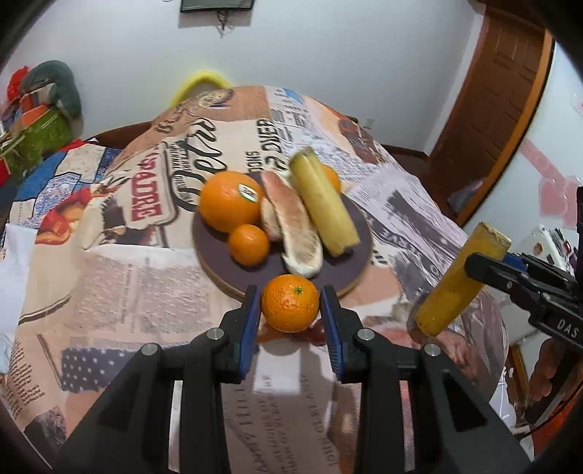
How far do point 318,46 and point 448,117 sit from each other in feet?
4.719

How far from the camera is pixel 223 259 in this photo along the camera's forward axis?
199 millimetres

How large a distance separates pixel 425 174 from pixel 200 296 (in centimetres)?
219.5

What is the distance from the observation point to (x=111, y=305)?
14.0cm

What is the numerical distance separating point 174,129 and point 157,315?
17.62 inches

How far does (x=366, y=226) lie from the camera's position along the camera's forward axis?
25.1cm

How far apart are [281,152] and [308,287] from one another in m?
0.322

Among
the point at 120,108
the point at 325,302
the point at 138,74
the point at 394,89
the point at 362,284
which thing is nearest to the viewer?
the point at 325,302

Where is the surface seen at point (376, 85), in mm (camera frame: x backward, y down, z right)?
(-1336, -1135, 641)

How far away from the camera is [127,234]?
0.187 meters

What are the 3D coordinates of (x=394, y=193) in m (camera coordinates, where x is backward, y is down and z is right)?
(-0.349, -0.071, 0.174)

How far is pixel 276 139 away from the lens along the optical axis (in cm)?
39.9

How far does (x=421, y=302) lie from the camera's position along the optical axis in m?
0.205

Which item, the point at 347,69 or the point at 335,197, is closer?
the point at 335,197

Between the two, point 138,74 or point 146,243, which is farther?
point 138,74

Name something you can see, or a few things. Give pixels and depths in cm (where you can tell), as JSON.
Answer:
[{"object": "wooden door", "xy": [499, 102]}, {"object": "round dark plate", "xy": [339, 272], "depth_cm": 21.0}, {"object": "mandarin", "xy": [290, 303], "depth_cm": 11.0}]

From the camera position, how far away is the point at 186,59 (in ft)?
2.902

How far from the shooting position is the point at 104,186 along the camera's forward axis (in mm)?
240
